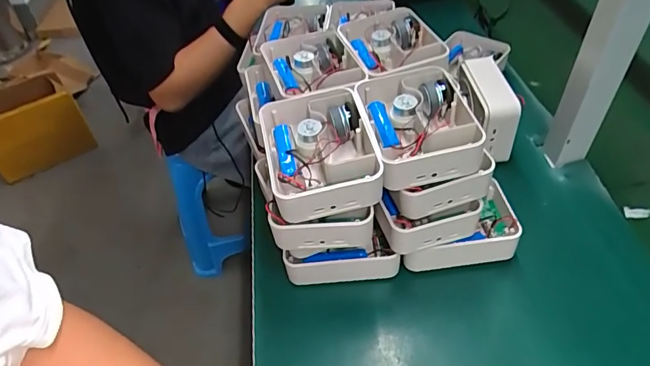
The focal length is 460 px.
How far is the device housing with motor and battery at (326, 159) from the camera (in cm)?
44.1
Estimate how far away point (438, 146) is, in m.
0.44
